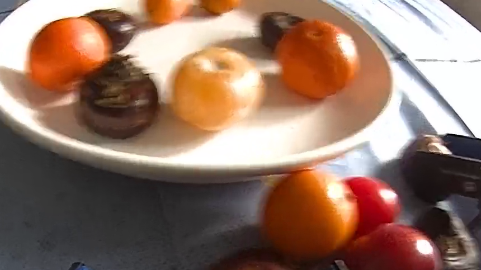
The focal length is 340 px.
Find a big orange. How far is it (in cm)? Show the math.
Position in the image: (309, 223)
Endpoints: (284, 177), (334, 253)
Apparent span = sqrt((334 - 284)^2 + (253 - 177)^2) = 91 px
True span ≈ 3.3 cm
Distance from the camera = focal length * true span / apparent span = 340 * 3.3 / 91 = 12.3 cm
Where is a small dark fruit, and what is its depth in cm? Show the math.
Position in the image: (119, 96)
Endpoints: (86, 126), (149, 76)
Apparent span = sqrt((149 - 86)^2 + (126 - 76)^2) = 80 px
True span ≈ 3.6 cm
Distance from the camera = focal length * true span / apparent span = 340 * 3.6 / 80 = 15.3 cm
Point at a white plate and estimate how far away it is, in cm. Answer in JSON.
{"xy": [293, 132], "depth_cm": 17.3}
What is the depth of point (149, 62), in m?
0.208
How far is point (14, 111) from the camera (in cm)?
13.1
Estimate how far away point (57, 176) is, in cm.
15.5
